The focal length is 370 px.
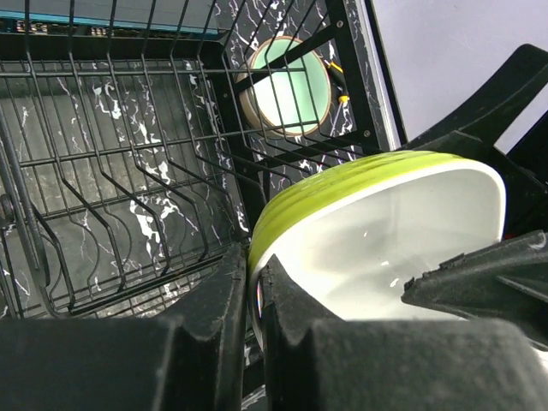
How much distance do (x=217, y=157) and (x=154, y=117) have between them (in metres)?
0.097

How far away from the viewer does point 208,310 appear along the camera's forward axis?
0.081m

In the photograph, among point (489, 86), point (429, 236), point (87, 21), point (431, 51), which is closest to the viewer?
point (429, 236)

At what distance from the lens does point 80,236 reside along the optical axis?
0.382 meters

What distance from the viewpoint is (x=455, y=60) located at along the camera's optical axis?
697 mm

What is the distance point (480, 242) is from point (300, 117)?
0.328m

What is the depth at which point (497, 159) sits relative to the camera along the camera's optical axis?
0.676 ft

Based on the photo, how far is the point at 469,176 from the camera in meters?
0.133

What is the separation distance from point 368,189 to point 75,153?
370mm

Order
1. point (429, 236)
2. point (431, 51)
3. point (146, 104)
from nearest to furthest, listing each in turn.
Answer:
point (429, 236) → point (146, 104) → point (431, 51)

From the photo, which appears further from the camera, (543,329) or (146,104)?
(146,104)

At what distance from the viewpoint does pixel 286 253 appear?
0.161m

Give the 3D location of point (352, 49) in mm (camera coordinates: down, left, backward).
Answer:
(-130, -65, -310)

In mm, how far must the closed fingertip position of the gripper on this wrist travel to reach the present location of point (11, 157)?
110

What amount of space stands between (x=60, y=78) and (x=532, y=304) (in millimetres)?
447

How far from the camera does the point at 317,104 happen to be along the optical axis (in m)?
0.477

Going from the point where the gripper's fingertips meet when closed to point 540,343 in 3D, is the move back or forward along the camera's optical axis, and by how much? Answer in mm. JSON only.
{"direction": "forward", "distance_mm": 20}

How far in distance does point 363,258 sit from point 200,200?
331 mm

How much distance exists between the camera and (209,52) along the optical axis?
471mm

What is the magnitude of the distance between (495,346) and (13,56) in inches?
17.81

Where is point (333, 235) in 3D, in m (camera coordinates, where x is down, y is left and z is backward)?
(0.014, -0.027, -0.169)

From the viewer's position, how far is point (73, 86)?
1.291ft

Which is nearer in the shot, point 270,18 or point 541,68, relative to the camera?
point 541,68

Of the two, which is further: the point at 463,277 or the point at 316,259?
the point at 316,259

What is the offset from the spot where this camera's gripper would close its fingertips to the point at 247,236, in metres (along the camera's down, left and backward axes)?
(0.024, 0.028, -0.365)

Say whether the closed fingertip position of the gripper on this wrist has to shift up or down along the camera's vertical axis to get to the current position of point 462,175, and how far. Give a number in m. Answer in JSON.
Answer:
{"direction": "up", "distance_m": 0.030}

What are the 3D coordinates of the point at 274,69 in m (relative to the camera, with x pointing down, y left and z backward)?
(-0.141, 0.000, -0.387)
